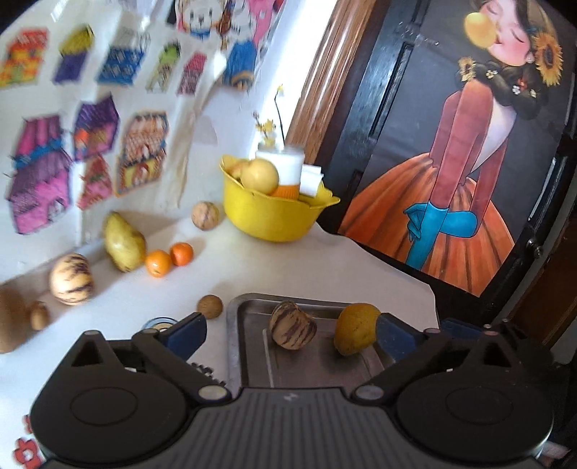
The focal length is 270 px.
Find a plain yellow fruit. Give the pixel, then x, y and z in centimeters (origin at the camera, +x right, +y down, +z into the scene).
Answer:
[357, 328], at (7.3, 8.6, 27.9)

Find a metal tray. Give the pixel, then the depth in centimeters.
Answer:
[251,364], 24.5 centimeters

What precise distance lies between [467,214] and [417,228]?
175 mm

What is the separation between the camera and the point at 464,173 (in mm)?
638

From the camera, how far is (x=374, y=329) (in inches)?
11.09

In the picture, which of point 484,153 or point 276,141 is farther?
point 484,153

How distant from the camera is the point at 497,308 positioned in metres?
0.780

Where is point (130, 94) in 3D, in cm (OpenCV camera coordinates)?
(-16.8, -16.4, 20.9)

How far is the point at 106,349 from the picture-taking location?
0.071 metres

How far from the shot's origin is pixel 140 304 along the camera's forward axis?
0.254 m

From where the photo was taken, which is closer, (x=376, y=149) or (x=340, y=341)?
(x=340, y=341)

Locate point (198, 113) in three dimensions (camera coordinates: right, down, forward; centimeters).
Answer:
(-13.3, -19.8, 33.4)

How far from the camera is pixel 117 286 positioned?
0.258m

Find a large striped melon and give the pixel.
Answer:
(72, 280)

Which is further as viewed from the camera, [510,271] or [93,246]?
[510,271]

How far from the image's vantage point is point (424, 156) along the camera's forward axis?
65.3 centimetres

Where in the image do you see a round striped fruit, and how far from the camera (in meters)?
[205,215], 0.410 meters

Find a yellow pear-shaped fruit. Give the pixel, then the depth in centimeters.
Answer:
(125,246), 26.2 centimeters

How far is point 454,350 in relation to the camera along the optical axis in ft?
0.258

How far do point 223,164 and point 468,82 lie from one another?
70.8cm

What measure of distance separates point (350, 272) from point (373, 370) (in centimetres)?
21.1

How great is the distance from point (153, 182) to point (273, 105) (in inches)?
11.51

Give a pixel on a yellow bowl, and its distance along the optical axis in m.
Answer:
(273,220), 0.408 m
